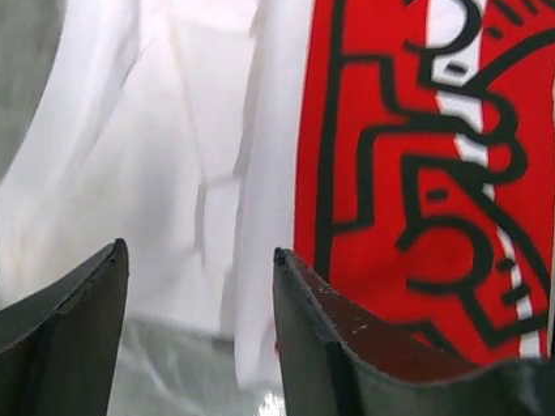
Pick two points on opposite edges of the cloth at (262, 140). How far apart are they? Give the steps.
True size: about 24.6 cm
Opposite edges: (44, 97), (554, 198)
Size in the image = sqrt((554 - 44)^2 + (198 - 97)^2) = 520 px
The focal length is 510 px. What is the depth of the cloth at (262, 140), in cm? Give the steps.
Depth = focal length * true size / size in the image = 510 * 24.6 / 520 = 24.1 cm
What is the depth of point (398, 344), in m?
0.081
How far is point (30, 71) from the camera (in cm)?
27.0
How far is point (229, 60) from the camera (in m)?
0.275
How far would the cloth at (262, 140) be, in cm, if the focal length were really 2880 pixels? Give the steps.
Depth = focal length * true size / size in the image = 2880 * 24.6 / 520 = 136.2 cm
